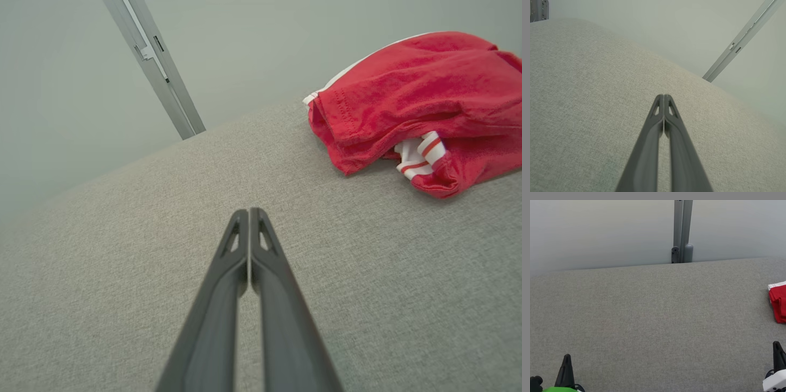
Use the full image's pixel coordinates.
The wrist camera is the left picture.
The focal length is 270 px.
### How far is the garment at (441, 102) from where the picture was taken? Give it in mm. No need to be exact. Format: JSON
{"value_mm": 187}

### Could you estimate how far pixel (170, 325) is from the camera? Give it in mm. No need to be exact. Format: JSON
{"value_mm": 187}

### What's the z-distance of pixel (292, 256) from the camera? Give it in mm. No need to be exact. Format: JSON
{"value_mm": 201}

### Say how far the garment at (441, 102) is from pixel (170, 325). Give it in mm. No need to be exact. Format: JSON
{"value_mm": 243}

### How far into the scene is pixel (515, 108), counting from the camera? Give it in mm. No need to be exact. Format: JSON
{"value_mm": 181}

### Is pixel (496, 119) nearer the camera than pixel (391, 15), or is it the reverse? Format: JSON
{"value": "pixel (496, 119)"}

